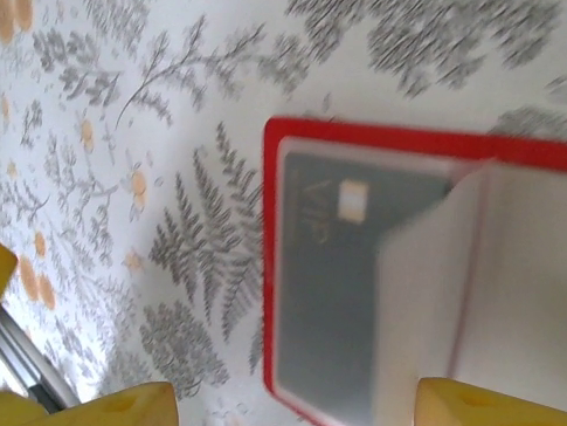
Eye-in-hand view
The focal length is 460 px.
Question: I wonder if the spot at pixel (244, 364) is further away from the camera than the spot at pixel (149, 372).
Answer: no

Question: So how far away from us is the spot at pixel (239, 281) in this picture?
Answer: 186 mm

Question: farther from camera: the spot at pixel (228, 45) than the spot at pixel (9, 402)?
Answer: yes

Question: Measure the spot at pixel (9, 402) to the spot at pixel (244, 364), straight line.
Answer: 113 mm

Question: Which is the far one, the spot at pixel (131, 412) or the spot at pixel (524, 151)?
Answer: the spot at pixel (524, 151)

